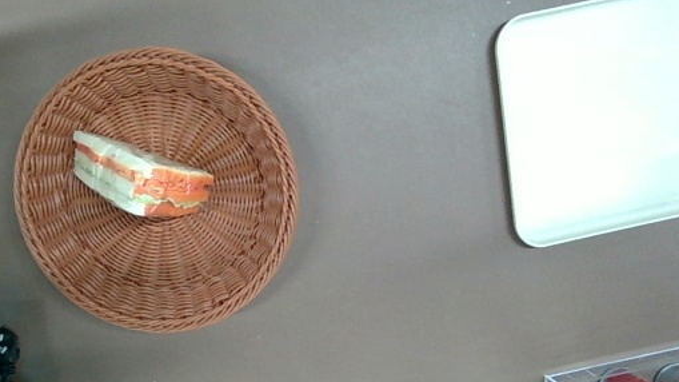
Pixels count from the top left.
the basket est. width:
0.290m.
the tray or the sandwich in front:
The sandwich.
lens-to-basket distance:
0.595m.
